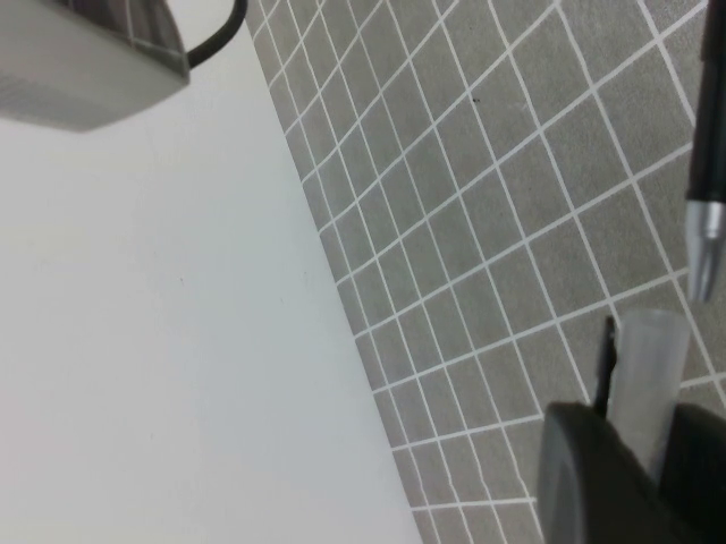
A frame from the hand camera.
Compare the surface at (201, 291) with the translucent pen cap at (652, 375): which one is closer to the camera?

The translucent pen cap at (652, 375).

is the surface at (78, 524) closer than 900 millimeters to the camera

Yes.

Distance from camera to the surface at (581, 377): does it exceed 100 millimeters?

Yes.

The surface at (469, 448) — depth?

437 millimeters.

